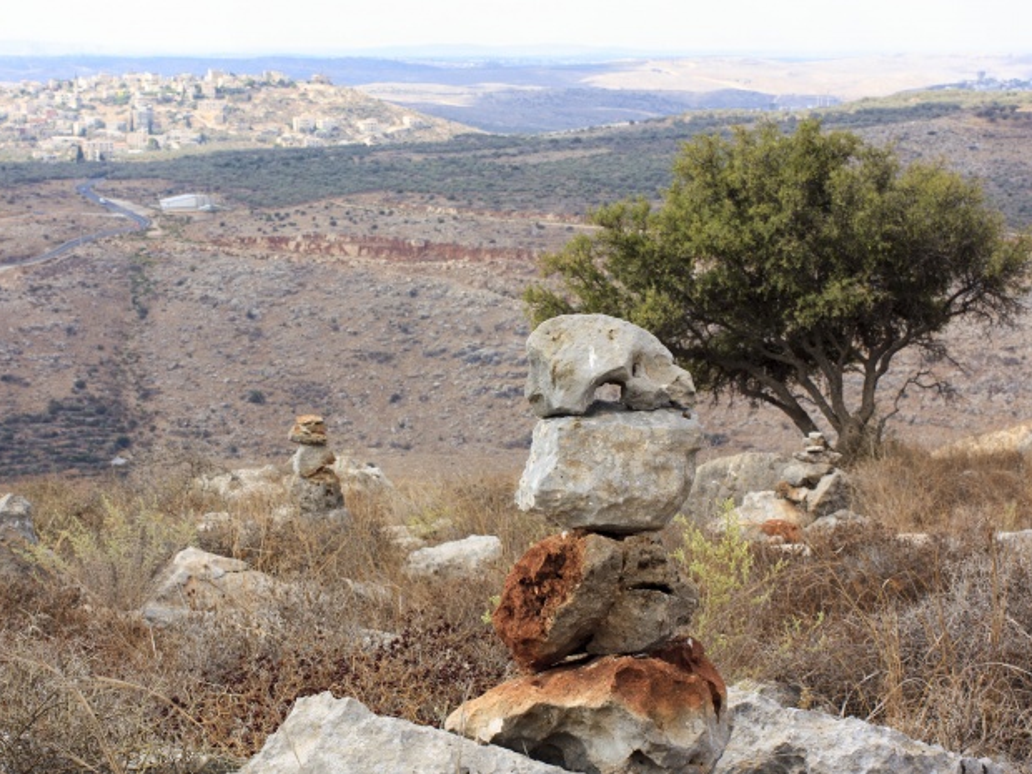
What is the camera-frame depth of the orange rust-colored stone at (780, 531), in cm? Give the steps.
Edges: (759, 525), (801, 539)
Physical size parallel to the image plane ~ 37.0 cm
Apparent size = sqrt((801 - 759)**2 + (539 - 525)**2) = 44 px
Focal length ~ 1040 px
Depth = focal length * physical size / apparent size = 1040 * 37.0 / 44 = 874.5 cm
